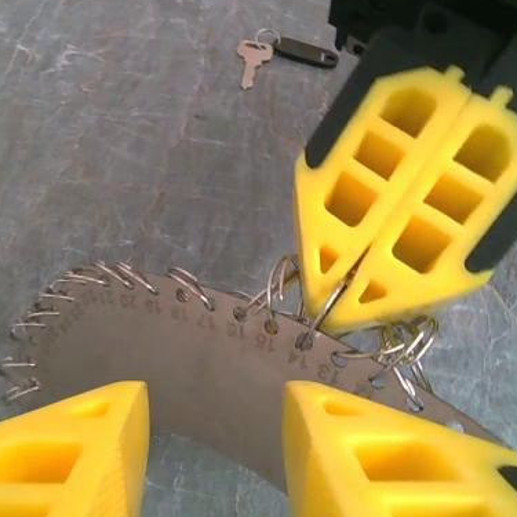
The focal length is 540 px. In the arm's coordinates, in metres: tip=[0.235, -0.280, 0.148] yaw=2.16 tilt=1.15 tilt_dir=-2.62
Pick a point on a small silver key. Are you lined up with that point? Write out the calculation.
Small silver key: pixel (251, 62)
Going straight down, the gripper lands: below the picture
Offset right in the picture ≈ 0.044 m
Offset up in the picture ≈ 0.286 m
Picture right, in the arm's axes = (cos(yaw), sin(yaw)) = (cos(2.16), sin(2.16)) = (-0.556, 0.831)
Picture up, in the arm's axes = (-sin(yaw), cos(yaw)) = (-0.831, -0.556)
Move = offset right × picture right + offset up × picture up = 0.044 × (-0.556, 0.831) + 0.286 × (-0.831, -0.556) = (-0.262, -0.122) m
Goal = tip + move = (0.235, -0.280) + (-0.262, -0.122) = (-0.027, -0.402) m
Distance to move = √((-0.262)² + (-0.122)²) = 0.289 m
Lined up (within 0.02 m)? 0.289 ≥ 0.02, so no
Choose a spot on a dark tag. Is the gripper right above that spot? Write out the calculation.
Dark tag: pixel (306, 53)
Going straight down, the gripper lands: below the picture
Offset right in the picture ≈ 0.085 m
Offset up in the picture ≈ 0.300 m
Picture right, in the arm's axes = (cos(yaw), sin(yaw)) = (cos(2.16), sin(2.16)) = (-0.556, 0.831)
Picture up, in the arm's axes = (-sin(yaw), cos(yaw)) = (-0.831, -0.556)
Move = offset right × picture right + offset up × picture up = 0.085 × (-0.556, 0.831) + 0.300 × (-0.831, -0.556) = (-0.297, -0.096) m
Goal = tip + move = (0.235, -0.280) + (-0.297, -0.096) = (-0.062, -0.376) m
Distance to move = √((-0.297)² + (-0.096)²) = 0.312 m
Lined up (within 0.02 m)? 0.312 ≥ 0.02, so no
